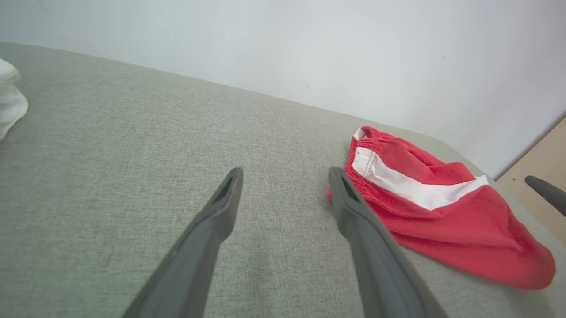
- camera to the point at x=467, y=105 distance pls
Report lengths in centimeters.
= 75.2
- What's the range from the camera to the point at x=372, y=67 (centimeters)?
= 59.9
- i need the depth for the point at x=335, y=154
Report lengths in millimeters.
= 286
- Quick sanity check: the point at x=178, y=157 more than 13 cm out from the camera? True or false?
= True.
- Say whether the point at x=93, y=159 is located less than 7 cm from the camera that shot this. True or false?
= False.
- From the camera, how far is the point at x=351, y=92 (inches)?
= 24.7
